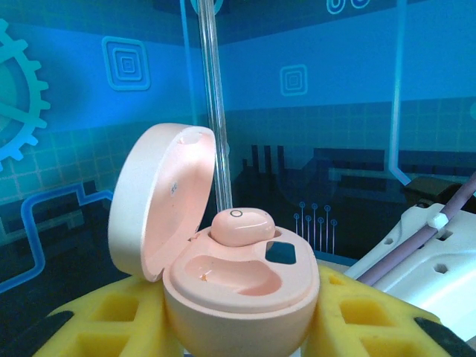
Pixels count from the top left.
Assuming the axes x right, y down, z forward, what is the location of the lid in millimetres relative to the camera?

[-19, 0, 76]

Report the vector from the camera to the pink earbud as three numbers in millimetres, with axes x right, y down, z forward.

[0, 14, 84]

